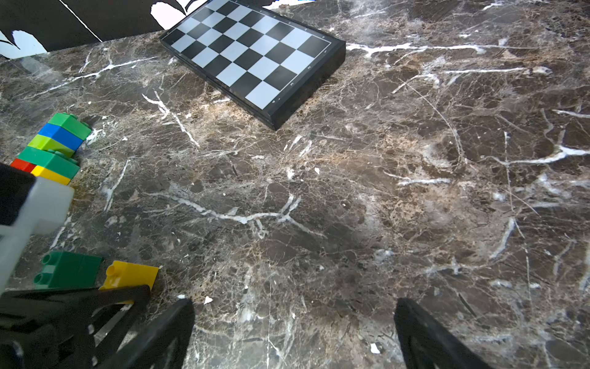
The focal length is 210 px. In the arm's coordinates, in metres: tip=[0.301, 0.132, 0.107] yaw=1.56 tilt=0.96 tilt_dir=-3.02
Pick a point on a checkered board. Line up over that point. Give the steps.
Checkered board: pixel (263, 57)
Spot straight below the gripper: (313, 307)
Gap right in the image ≈ -0.054 m
Gap up in the image ≈ 0.280 m
Image right, in the arm's axes = (cos(yaw), sin(yaw)) = (cos(1.56), sin(1.56)) = (0.011, 1.000)
Image up, in the arm's axes = (-sin(yaw), cos(yaw)) = (-1.000, 0.011)
Move = gap right × image right + gap up × image up = -0.054 × (0.011, 1.000) + 0.280 × (-1.000, 0.011) = (-0.281, -0.051) m
Target = tip + move = (0.301, 0.132) + (-0.281, -0.051) = (0.020, 0.081) m
Distance to move = √((-0.281)² + (-0.051)²) = 0.286 m
Lined up before the move (within 0.02 m)? 0.286 ≥ 0.02, so no
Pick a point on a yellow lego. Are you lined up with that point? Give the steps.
Yellow lego: pixel (126, 274)
Spot straight below the gripper: (313, 307)
Gap right in the image ≈ -0.159 m
Gap up in the image ≈ 0.021 m
Image right, in the arm's axes = (cos(yaw), sin(yaw)) = (cos(1.56), sin(1.56)) = (0.011, 1.000)
Image up, in the arm's axes = (-sin(yaw), cos(yaw)) = (-1.000, 0.011)
Move = gap right × image right + gap up × image up = -0.159 × (0.011, 1.000) + 0.021 × (-1.000, 0.011) = (-0.023, -0.159) m
Target = tip + move = (0.301, 0.132) + (-0.023, -0.159) = (0.278, -0.027) m
Distance to move = √((-0.023)² + (-0.159)²) = 0.161 m
Lined up (within 0.02 m)? 0.161 ≥ 0.02, so no
